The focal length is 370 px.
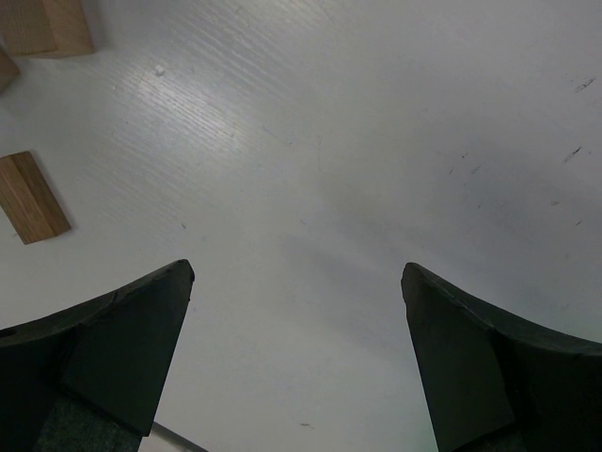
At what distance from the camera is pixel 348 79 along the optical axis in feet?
0.668

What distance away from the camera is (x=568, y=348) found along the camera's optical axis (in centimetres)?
6.3

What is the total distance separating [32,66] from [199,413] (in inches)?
11.41

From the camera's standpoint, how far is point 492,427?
0.076 meters

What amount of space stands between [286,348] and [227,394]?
0.246ft

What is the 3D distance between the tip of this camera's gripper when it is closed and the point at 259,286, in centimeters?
12.0

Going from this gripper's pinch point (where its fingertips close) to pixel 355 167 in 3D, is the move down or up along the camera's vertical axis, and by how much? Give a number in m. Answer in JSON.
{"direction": "up", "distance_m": 0.052}

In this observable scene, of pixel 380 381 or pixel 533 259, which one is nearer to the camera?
pixel 533 259

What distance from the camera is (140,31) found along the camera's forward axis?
209 mm

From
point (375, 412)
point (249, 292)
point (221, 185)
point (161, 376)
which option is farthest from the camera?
point (375, 412)

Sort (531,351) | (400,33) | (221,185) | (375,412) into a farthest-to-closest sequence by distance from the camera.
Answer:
(375,412) → (221,185) → (400,33) → (531,351)

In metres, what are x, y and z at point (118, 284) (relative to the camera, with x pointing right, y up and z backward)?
(-0.145, -0.046, -0.280)

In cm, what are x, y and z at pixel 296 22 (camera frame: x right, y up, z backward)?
(-0.6, 10.8, -19.6)

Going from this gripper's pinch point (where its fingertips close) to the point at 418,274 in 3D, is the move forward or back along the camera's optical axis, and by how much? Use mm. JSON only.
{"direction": "back", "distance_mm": 21}

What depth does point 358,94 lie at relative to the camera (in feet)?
0.674

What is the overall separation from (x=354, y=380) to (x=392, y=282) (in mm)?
92

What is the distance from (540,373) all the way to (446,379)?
0.149 feet

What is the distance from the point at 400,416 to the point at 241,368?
132 millimetres

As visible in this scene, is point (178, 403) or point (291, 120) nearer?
point (291, 120)

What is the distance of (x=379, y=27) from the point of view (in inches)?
7.55

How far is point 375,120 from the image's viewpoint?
8.24 inches

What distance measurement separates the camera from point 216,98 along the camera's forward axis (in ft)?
0.712

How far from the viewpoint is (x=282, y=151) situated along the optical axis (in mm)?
224

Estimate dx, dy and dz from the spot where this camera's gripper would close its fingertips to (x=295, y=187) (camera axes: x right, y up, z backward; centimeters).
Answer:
(-0.3, 4.1, -8.2)

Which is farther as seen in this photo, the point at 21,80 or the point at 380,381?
the point at 380,381

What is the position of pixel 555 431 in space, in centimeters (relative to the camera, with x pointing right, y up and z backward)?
(4.1, -3.4, -6.0)

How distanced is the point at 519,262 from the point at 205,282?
211mm
